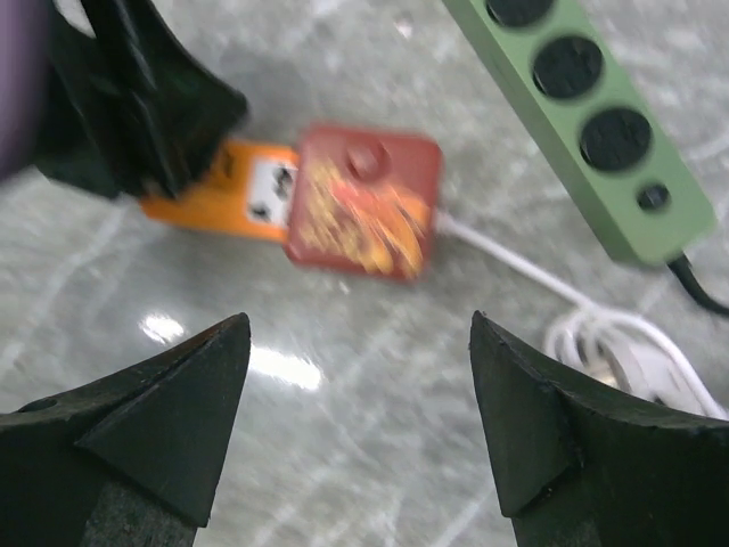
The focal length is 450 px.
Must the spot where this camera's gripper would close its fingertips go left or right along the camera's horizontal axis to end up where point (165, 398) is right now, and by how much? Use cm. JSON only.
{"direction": "left", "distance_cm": 3.7}

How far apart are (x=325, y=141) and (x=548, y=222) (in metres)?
0.149

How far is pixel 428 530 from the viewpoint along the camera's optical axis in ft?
0.868

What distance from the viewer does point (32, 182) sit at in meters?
0.284

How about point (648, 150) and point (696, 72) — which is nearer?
point (648, 150)

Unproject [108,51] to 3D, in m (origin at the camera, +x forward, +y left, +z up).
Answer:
(0.164, 0.098, 0.081)

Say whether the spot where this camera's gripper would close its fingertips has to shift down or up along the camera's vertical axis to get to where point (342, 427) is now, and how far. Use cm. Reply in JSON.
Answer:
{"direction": "down", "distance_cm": 7.6}

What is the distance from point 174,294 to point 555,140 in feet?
0.783

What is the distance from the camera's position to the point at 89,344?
281 millimetres

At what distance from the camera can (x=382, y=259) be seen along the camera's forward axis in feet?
0.571

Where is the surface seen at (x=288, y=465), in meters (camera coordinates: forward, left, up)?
(0.271, 0.051, -0.118)

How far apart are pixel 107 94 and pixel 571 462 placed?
0.634 ft

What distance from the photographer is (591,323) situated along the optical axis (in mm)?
244

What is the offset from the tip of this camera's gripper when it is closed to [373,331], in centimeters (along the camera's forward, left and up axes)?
(11.8, -0.5, -1.7)

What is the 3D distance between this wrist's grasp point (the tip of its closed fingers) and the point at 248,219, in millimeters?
119

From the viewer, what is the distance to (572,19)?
23.1cm

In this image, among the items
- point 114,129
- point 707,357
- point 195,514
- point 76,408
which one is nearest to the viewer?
point 76,408

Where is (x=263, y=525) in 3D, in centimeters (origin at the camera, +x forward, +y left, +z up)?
(27.2, 6.7, -15.6)

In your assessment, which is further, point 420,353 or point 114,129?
point 420,353

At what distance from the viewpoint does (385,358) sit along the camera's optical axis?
26.6cm

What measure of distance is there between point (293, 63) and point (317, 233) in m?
0.149

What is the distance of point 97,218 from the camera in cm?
28.0

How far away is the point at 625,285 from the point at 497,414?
0.606ft

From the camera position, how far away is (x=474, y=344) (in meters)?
0.140

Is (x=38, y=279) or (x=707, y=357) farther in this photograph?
(x=38, y=279)

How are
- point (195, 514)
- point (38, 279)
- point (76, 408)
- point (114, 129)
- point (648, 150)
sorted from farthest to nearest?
1. point (38, 279)
2. point (648, 150)
3. point (114, 129)
4. point (195, 514)
5. point (76, 408)

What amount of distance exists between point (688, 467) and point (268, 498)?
271mm
